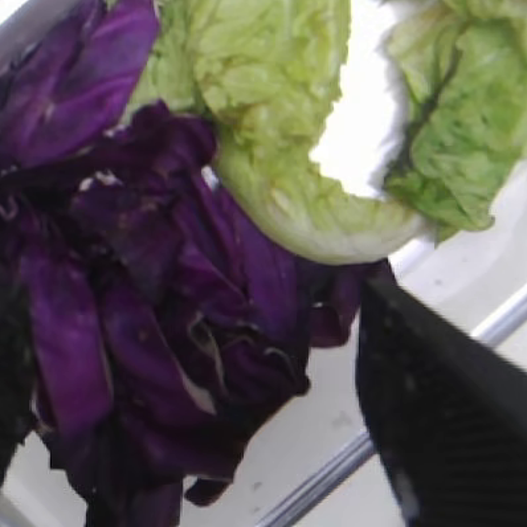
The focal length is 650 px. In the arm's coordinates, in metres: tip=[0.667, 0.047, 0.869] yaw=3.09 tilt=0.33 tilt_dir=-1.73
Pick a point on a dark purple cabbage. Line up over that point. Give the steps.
Dark purple cabbage: pixel (178, 322)
Spot straight below the gripper: (185, 269)
Offset right in the picture ~ -0.002 m
Offset up in the picture ~ -0.015 m
Picture right, in the arm's axes = (cos(yaw), sin(yaw)) = (cos(3.09), sin(3.09)) = (-0.999, 0.052)
Picture up, in the arm's axes = (-sin(yaw), cos(yaw)) = (-0.052, -0.999)
Move = offset right * picture right + offset up * picture up = -0.002 * (-0.999, 0.052) + (-0.015) * (-0.052, -0.999) = (0.003, 0.015) m
Target = tip + move = (0.667, 0.047) + (0.003, 0.015) = (0.670, 0.062) m
Distance to move = sqrt(0.003**2 + 0.015**2) = 0.015 m
Lined up before moving (within 0.02 m)? 0.015 < 0.02, so yes
